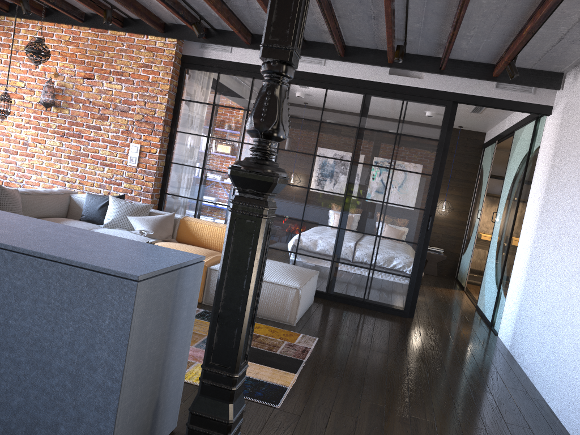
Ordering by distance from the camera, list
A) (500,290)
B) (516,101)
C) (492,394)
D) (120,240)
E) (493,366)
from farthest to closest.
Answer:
(500,290), (516,101), (493,366), (492,394), (120,240)

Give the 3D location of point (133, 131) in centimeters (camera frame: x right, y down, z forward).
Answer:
(-182, -104, 585)

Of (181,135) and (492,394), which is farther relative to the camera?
(181,135)

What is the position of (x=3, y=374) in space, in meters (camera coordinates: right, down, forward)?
(-1.05, 0.56, 1.84)

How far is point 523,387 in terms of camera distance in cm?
388

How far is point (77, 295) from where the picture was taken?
1.76m

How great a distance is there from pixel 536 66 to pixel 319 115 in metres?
2.19

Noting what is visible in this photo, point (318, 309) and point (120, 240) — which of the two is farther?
point (318, 309)

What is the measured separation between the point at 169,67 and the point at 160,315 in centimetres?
442

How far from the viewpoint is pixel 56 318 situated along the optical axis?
1.79 meters

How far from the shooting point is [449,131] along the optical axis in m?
5.34

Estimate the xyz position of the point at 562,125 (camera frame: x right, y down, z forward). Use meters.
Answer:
(2.51, -0.88, 4.63)

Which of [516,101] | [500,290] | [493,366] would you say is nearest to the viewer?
[493,366]

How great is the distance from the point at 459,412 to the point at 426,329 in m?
1.95

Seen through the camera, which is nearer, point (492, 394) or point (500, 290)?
point (492, 394)

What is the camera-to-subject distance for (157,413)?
210 centimetres

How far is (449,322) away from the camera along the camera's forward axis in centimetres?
563

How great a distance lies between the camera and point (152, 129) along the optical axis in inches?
228

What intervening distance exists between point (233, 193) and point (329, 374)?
2.92 m

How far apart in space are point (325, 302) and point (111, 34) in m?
3.95

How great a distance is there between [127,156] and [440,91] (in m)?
3.59

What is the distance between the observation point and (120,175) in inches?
232

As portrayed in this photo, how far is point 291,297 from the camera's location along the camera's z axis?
4376mm
